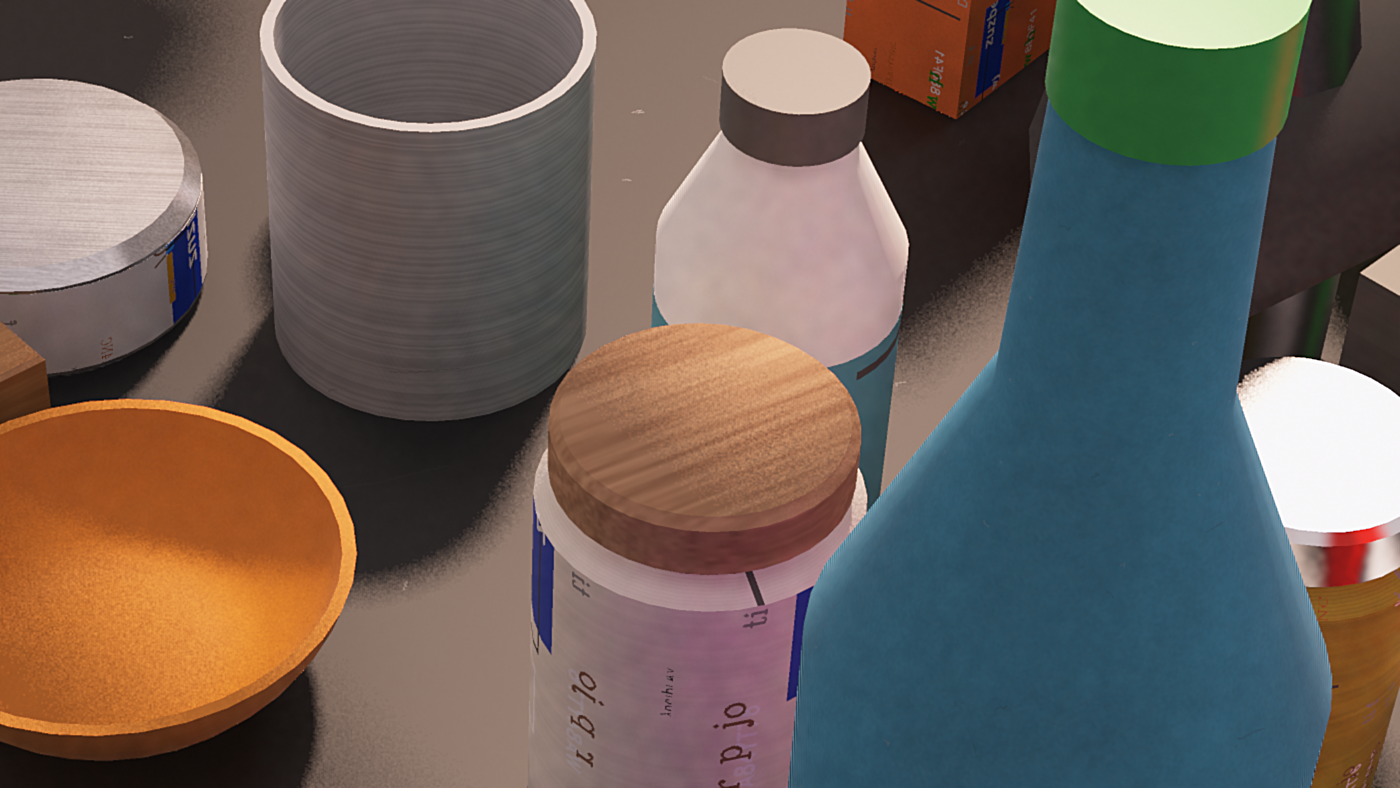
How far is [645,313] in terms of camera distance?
800 mm

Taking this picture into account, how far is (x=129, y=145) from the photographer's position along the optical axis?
0.785 meters

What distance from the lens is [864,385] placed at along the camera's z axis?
2.190 ft

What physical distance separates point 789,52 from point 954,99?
0.229m

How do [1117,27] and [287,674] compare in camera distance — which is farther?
[287,674]

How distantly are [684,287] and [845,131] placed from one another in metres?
0.048

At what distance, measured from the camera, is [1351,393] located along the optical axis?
0.642 metres

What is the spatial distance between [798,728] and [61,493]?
0.997 feet

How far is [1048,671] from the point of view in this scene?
16.47 inches

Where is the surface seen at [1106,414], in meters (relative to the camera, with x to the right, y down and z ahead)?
(0.052, 0.003, 0.404)

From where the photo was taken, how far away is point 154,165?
77.9 centimetres

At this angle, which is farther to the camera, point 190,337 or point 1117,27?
point 190,337

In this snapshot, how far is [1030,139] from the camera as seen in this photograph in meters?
0.682

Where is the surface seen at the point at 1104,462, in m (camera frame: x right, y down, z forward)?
(0.052, 0.009, 0.409)

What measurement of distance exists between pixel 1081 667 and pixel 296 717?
30.7 centimetres

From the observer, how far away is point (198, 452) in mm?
719

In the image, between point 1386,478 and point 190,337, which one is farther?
point 190,337
